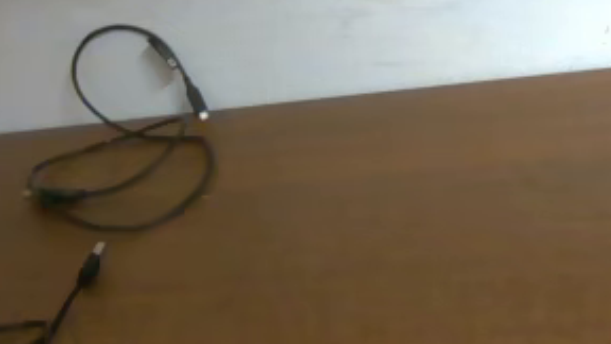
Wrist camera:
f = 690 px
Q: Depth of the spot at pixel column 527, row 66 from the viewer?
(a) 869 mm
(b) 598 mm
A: (b) 598 mm
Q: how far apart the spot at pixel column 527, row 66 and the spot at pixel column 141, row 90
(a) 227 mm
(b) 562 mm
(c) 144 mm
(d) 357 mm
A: (d) 357 mm
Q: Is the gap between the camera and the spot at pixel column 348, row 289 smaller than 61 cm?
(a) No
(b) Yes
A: (b) Yes
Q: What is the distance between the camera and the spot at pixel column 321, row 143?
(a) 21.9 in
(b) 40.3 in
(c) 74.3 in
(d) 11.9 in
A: (a) 21.9 in
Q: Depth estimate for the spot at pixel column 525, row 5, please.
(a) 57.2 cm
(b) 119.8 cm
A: (a) 57.2 cm
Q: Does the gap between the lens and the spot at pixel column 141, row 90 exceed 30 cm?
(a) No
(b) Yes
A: (b) Yes
